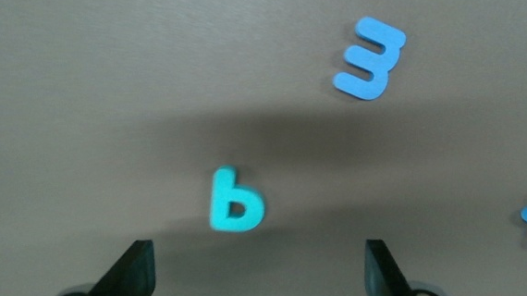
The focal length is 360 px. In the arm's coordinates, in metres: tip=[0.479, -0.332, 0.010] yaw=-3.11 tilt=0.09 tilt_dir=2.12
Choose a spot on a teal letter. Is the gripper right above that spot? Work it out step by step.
Teal letter: pixel (226, 191)
Going straight down, the gripper lands at: (261, 226)
Gap right in the image ≈ -0.016 m
Gap up in the image ≈ 0.023 m
Image right, in the arm's axes = (cos(yaw), sin(yaw)) = (cos(-3.11), sin(-3.11)) = (-1.000, -0.032)
Image up, in the arm's axes = (-sin(yaw), cos(yaw)) = (0.032, -1.000)
Move = gap right × image right + gap up × image up = -0.016 × (-1.000, -0.032) + 0.023 × (0.032, -1.000) = (0.017, -0.022) m
Goal = tip + move = (0.479, -0.332) + (0.017, -0.022) = (0.496, -0.354) m
Distance to move = √(0.017² + (-0.022)²) = 0.028 m
Lined up (within 0.02 m)? 0.028 ≥ 0.02, so no
